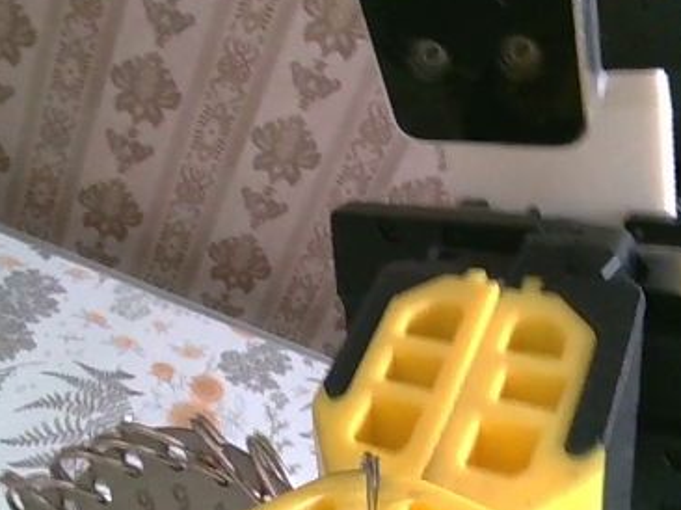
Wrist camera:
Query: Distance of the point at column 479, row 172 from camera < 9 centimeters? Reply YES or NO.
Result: NO
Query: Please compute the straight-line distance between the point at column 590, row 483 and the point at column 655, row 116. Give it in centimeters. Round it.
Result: around 7 centimeters
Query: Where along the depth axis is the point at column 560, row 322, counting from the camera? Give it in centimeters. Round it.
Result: around 13 centimeters
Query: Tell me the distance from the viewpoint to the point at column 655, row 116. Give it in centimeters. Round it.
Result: around 14 centimeters
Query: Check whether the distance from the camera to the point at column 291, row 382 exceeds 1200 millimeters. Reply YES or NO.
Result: NO
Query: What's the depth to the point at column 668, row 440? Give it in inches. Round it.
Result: around 6 inches
